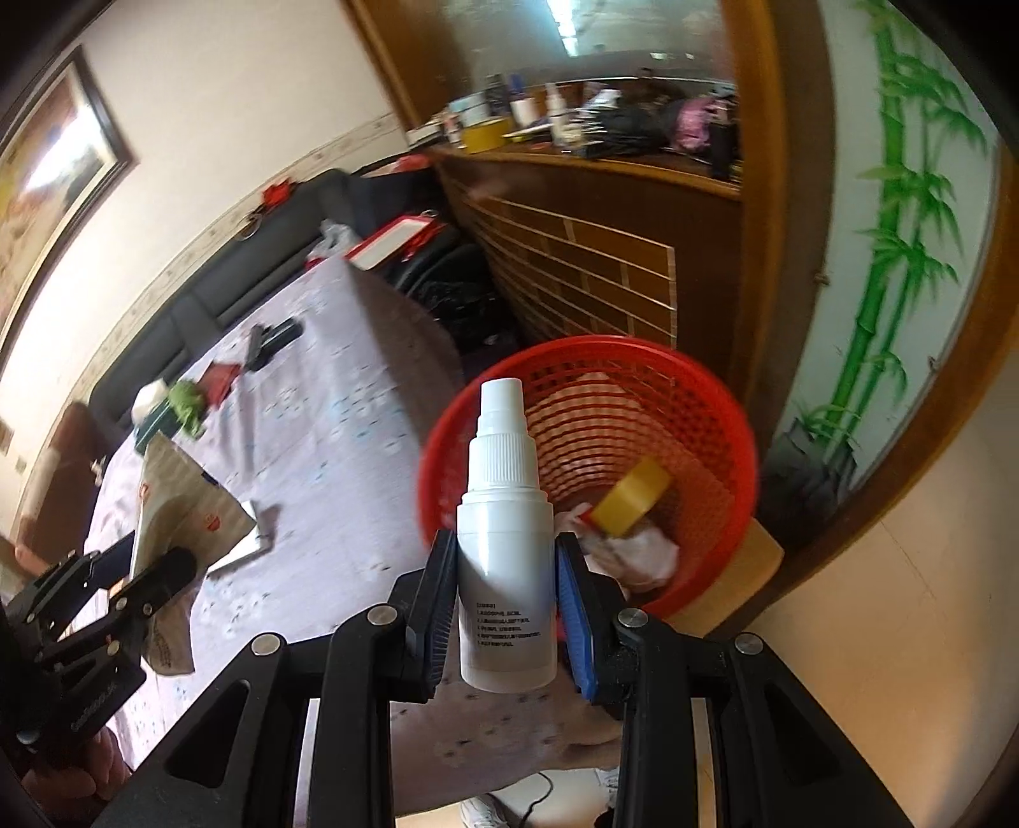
1. Compute the position of the white spray bottle relative to the camera in mm. Axis convention: x right, y down, z forward.
1, 30, 104
